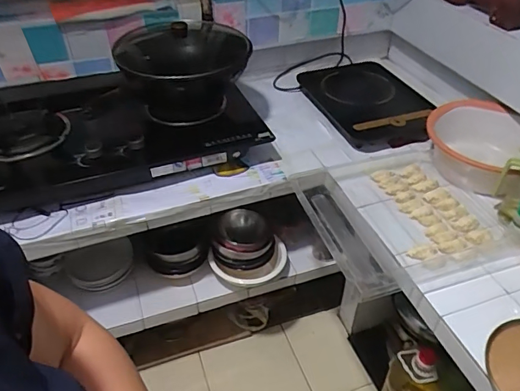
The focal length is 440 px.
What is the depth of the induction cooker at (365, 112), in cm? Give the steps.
Edge pixels: (297, 75), (427, 139)
True size ≈ 41.8 cm
Size in pixels = √((427 - 297)² + (139 - 75)²) = 145 px
Distance = focal length · true size / size in pixels = 440 · 41.8 / 145 = 126.8 cm
